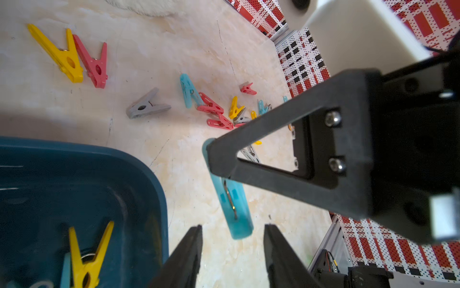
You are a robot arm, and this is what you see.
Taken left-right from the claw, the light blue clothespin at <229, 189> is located 2 millimeters left.
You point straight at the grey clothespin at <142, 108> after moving 114 millimeters left and 31 millimeters up.
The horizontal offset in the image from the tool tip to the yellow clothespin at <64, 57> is 166 millimeters left.
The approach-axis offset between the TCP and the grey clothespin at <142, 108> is 139 millimeters.
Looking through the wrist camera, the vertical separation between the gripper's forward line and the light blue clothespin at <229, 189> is 23 millimeters up.
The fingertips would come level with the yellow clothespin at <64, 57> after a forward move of 115 millimeters.
